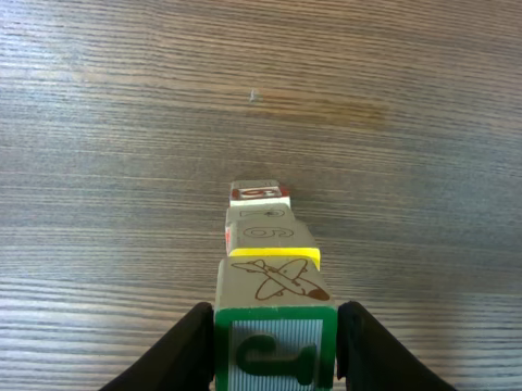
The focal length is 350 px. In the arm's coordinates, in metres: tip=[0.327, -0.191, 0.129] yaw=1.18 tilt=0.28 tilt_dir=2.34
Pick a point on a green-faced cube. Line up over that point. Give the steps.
Green-faced cube: at (274, 300)
Going straight down, the gripper lands at: (278, 321)
Error right in the picture ≈ -0.001 m
Error up in the picture ≈ 0.008 m
Picture right, in the arm's axes = (cos(yaw), sin(yaw)) = (cos(1.18), sin(1.18)) = (0.381, 0.925)
Picture up, in the arm's axes = (-sin(yaw), cos(yaw)) = (-0.925, 0.381)
Move = error right * picture right + error up * picture up = -0.001 * (0.381, 0.925) + 0.008 * (-0.925, 0.381) = (-0.008, 0.002) m
Target = tip + move = (0.327, -0.191) + (-0.008, 0.002) = (0.319, -0.189) m
Distance to move = sqrt((-0.008)^2 + 0.002^2) = 0.008 m
Lined up already (within 0.02 m)? 0.008 < 0.02, so yes
